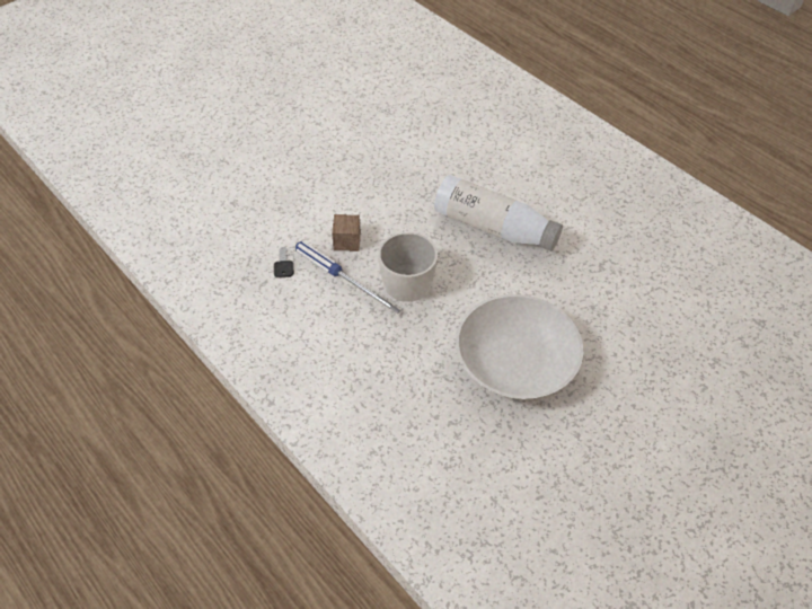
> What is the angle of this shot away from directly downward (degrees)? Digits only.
38
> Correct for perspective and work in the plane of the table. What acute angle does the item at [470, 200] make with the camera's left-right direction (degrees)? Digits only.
29
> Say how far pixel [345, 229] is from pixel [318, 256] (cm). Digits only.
4.0
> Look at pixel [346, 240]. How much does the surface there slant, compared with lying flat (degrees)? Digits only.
90
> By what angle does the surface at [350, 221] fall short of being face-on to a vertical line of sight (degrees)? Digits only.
0
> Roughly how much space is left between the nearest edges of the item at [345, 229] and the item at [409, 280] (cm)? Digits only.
3.9
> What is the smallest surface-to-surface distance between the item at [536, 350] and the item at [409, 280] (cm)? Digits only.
5.2
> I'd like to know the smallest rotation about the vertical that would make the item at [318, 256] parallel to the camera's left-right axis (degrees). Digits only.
40
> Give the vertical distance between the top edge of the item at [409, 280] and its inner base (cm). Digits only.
4.2
